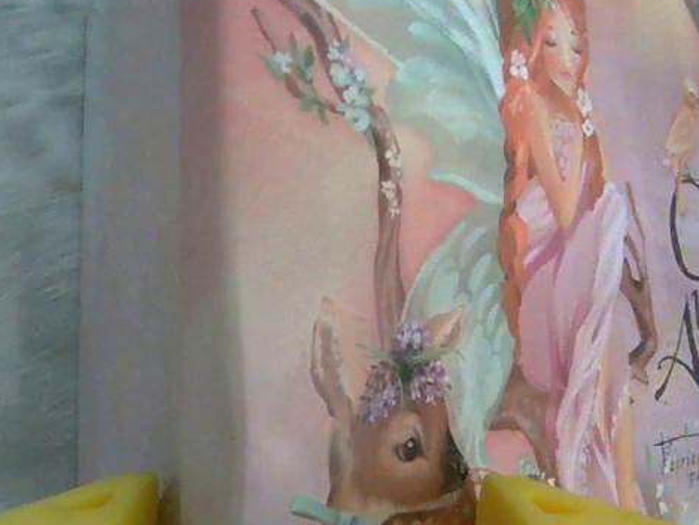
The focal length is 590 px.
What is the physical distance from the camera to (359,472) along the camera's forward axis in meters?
0.08

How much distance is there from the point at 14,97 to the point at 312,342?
0.11 meters

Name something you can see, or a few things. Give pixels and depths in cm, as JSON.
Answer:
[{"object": "box", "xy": [427, 228], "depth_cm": 9.1}]

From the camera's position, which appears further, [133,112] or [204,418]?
[133,112]

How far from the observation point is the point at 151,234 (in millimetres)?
90

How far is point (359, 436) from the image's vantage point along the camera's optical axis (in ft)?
0.26

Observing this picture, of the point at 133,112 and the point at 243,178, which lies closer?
the point at 243,178

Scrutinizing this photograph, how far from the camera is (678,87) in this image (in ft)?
0.50

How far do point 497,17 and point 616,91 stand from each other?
0.04 metres

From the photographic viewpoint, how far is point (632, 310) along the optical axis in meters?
0.13

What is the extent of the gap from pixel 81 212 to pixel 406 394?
0.320 ft

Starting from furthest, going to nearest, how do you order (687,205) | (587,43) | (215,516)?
(687,205)
(587,43)
(215,516)

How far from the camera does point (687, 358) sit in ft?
0.46

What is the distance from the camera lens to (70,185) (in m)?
0.14

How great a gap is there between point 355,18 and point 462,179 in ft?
0.10

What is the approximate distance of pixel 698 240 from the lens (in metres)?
0.15

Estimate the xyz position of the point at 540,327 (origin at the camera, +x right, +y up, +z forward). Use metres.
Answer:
(0.034, -0.012, 0.107)

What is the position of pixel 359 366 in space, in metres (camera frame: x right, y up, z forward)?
(0.001, -0.014, 0.080)
